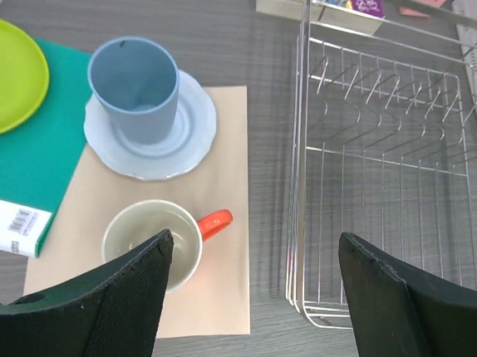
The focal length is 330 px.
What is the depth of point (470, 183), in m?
0.513
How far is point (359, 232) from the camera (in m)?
0.442
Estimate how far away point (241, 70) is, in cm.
45.2
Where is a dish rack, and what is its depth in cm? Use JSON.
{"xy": [392, 153], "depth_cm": 48.7}
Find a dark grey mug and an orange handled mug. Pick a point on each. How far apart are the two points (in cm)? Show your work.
Dark grey mug: pixel (134, 74), depth ≈ 33.5 cm
Orange handled mug: pixel (143, 219), depth ≈ 30.5 cm
Difference in the image plane ≈ 15.0 cm
Depth difference = 33.5 - 30.5 = 3.0 cm
Straight-line distance = √(difference in the image plane² + depth difference²) = √(15.0² + 3.0²) = 15.3 cm
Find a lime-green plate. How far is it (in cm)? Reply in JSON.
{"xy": [25, 75], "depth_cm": 36.4}
